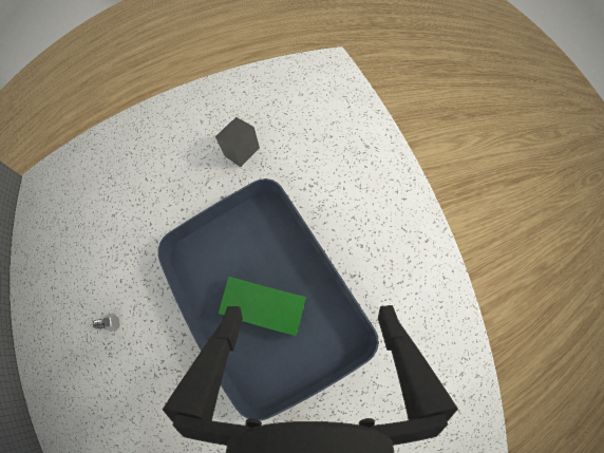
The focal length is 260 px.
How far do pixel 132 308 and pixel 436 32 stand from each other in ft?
8.22

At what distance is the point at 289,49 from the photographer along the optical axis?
143.2cm

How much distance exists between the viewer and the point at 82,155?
1.112 ft

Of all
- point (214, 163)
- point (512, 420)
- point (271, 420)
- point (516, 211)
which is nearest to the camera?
point (271, 420)

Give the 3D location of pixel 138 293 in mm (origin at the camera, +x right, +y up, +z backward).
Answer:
(-194, -78, -266)

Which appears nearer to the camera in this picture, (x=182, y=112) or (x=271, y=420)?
(x=271, y=420)

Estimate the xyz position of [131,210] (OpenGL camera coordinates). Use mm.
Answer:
(-226, 22, -301)

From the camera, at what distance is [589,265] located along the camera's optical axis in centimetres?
92.9

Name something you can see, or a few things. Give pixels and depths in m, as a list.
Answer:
- bolt (107, 322): 0.236 m
- block (264, 305): 0.240 m
- tray (276, 260): 0.274 m

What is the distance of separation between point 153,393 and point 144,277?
5.47 inches

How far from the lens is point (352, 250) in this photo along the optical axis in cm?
27.9

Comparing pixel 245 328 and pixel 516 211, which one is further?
pixel 516 211

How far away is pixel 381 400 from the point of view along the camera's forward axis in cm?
22.5

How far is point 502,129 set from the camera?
122.4cm

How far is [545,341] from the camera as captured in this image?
2.715ft

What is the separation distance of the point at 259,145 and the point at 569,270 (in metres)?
1.71

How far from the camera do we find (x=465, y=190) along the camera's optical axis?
108.8 centimetres

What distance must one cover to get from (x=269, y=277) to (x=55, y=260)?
346 millimetres
